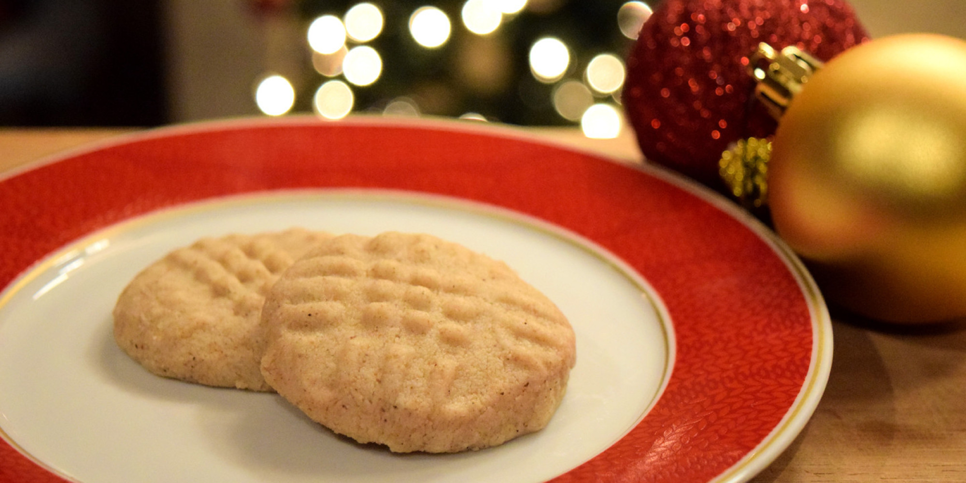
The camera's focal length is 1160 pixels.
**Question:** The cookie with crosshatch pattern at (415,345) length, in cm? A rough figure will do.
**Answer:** 6

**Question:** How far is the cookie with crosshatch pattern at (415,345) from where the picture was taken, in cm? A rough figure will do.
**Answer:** 23

